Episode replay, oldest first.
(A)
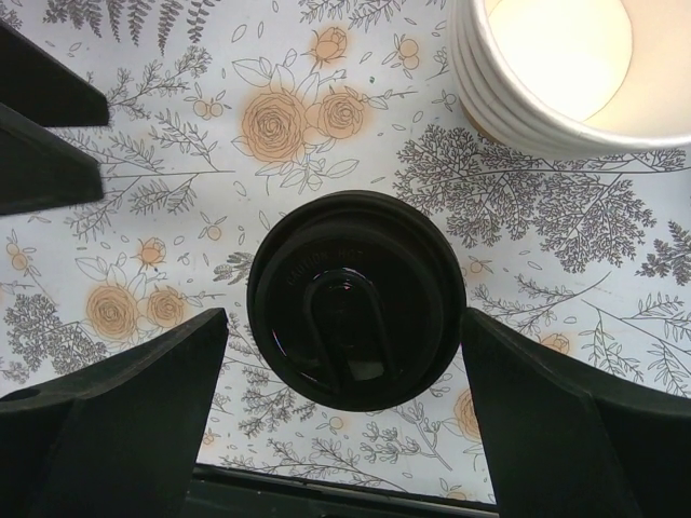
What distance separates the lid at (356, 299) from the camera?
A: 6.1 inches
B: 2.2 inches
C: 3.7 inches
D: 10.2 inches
A: 6.1 inches
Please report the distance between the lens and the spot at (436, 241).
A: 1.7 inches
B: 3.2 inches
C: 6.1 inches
C: 6.1 inches
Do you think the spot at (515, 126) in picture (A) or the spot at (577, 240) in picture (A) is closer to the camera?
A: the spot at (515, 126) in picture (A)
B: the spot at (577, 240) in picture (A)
A: the spot at (515, 126) in picture (A)
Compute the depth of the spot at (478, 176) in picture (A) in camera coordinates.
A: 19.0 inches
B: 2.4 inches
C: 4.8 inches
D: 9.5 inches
D: 9.5 inches
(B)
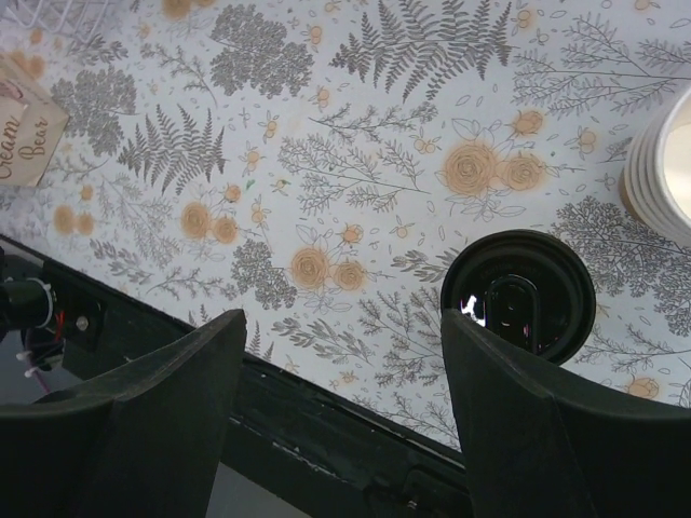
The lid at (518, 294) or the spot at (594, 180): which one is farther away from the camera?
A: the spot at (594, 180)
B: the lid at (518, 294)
A: the spot at (594, 180)
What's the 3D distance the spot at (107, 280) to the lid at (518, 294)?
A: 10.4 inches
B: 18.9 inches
B: 18.9 inches
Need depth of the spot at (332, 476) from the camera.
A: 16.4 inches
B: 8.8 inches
A: 16.4 inches
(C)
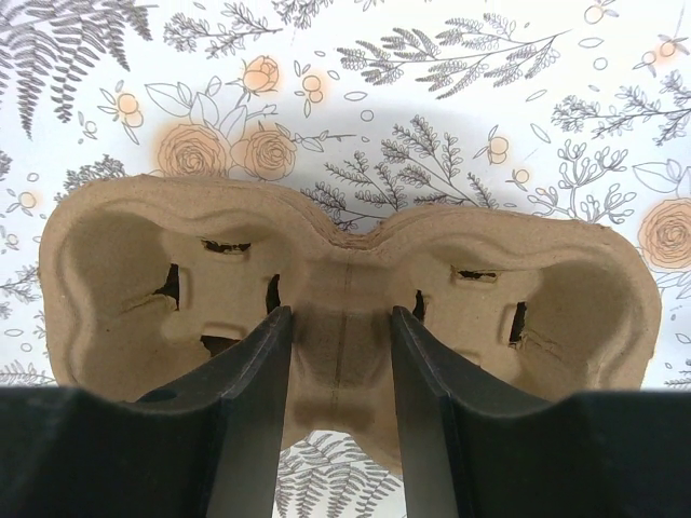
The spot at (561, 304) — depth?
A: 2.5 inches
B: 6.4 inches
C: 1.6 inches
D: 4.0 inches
B: 6.4 inches
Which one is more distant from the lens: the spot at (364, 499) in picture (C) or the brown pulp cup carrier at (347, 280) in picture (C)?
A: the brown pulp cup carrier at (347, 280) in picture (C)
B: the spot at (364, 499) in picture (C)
B: the spot at (364, 499) in picture (C)
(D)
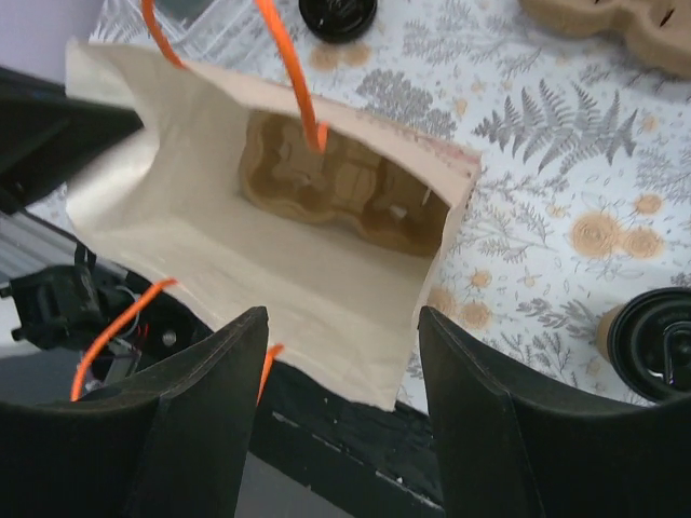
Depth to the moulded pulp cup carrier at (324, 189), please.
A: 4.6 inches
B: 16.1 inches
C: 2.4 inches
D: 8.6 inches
B: 16.1 inches
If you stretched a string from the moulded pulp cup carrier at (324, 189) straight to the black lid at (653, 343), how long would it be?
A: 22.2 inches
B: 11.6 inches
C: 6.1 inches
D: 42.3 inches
B: 11.6 inches
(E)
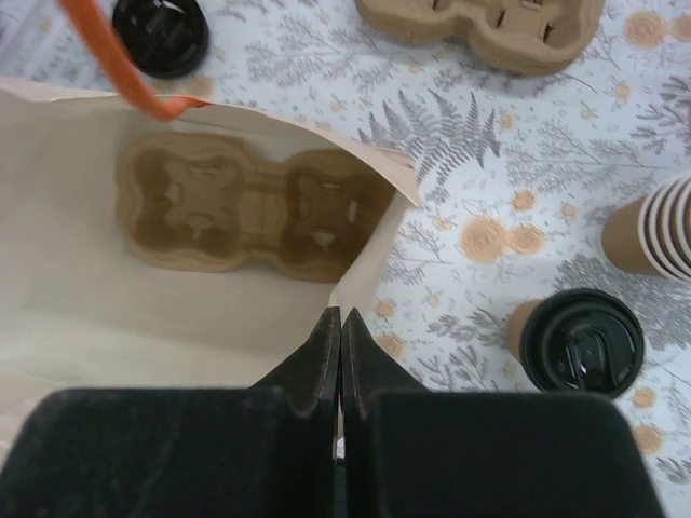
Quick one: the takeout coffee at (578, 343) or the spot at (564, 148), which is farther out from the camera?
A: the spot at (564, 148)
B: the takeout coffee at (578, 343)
A: the spot at (564, 148)
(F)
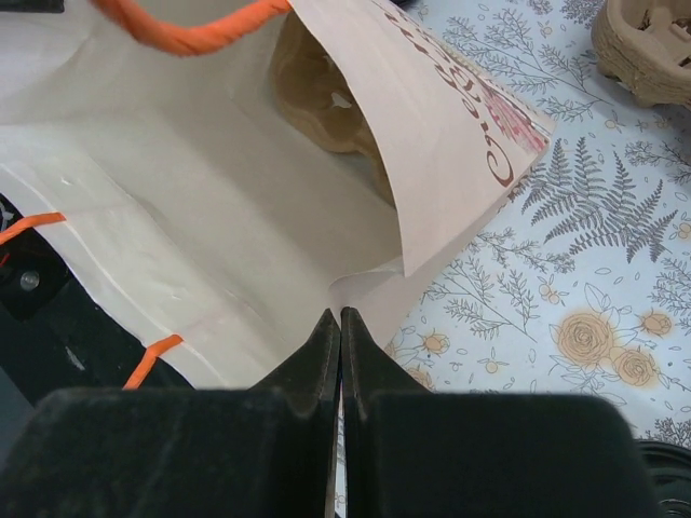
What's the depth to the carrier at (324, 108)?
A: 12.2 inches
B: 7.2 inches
A: 12.2 inches
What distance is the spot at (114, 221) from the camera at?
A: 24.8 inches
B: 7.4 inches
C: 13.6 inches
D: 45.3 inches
B: 7.4 inches
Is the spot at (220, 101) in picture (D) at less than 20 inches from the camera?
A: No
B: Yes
B: Yes
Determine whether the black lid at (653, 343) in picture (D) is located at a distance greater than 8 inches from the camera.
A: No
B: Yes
B: Yes
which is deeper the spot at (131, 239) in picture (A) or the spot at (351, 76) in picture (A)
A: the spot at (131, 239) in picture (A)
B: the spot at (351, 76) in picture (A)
A: the spot at (131, 239) in picture (A)
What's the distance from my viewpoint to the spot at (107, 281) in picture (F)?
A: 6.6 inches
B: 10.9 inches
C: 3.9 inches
A: 6.6 inches
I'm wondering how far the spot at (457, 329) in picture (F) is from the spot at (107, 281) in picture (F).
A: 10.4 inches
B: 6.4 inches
A: 10.4 inches
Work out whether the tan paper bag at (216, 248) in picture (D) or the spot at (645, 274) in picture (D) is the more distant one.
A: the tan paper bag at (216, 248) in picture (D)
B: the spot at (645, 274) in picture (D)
B: the spot at (645, 274) in picture (D)
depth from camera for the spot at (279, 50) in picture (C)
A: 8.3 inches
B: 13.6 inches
A: 8.3 inches
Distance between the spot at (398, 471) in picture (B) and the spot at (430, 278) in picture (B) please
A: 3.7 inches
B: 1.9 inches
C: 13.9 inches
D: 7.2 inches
D: 7.2 inches
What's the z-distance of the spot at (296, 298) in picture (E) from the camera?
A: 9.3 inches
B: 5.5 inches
A: 9.3 inches
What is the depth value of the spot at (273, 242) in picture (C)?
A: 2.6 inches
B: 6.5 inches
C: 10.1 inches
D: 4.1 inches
B: 6.5 inches
